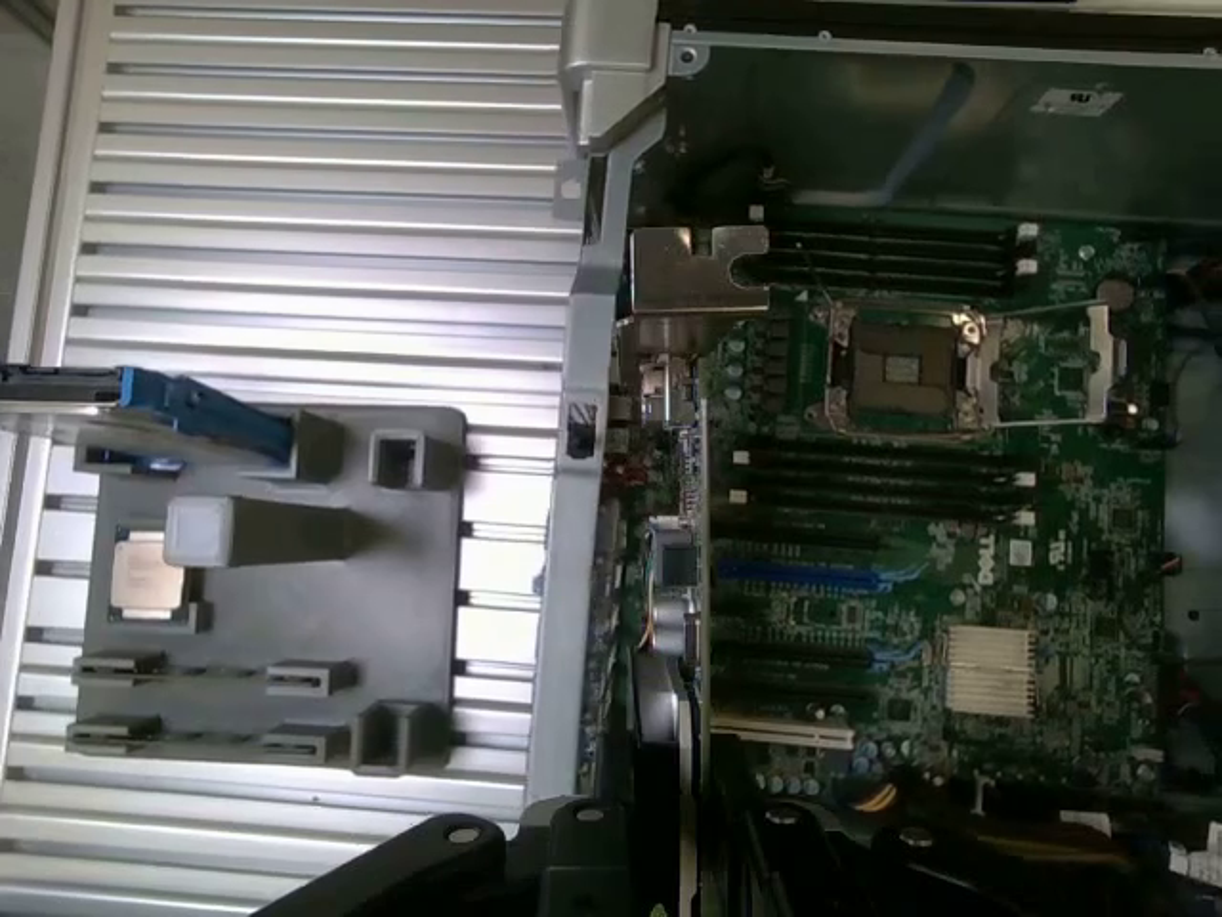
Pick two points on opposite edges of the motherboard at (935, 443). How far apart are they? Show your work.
Actual size: about 30.7 cm
Edges: (934, 217), (937, 783)
Apparent size = sqrt((937 - 934)^2 + (783 - 217)^2) = 566 px
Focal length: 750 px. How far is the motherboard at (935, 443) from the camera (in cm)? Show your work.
Distance from the camera = focal length * actual size / apparent size = 750 * 30.7 / 566 = 40.7 cm
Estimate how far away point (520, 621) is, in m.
0.42
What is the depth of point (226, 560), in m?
0.29
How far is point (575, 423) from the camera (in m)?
0.27
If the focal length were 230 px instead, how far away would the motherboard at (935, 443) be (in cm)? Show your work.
Distance from the camera = focal length * actual size / apparent size = 230 * 30.7 / 566 = 12.5 cm
